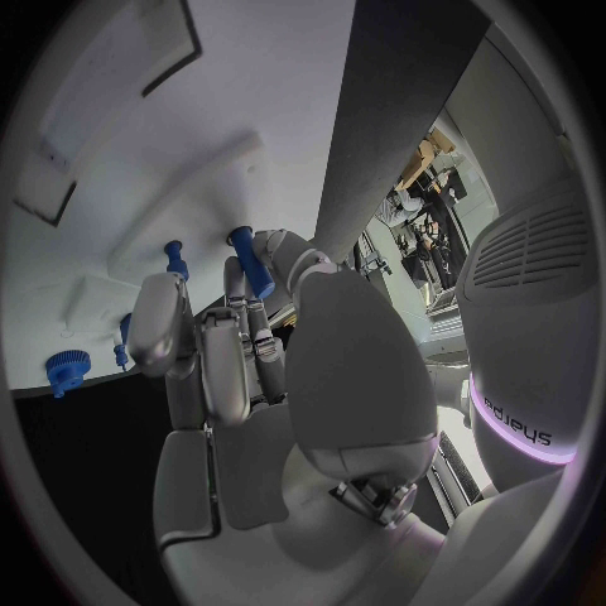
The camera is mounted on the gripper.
Comparing the surface at [335, 179] and the blue peg at [249, 261], the more distant object is the surface at [335, 179].
From the lens, the surface at [437, 197] is about 175.0 cm away.
In the comparison between the surface at [413, 287] and the surface at [192, 197], the closer to the camera is the surface at [192, 197].
distance from the surface at [320, 192] to the blue peg at [249, 261] is roughly 9.1 cm
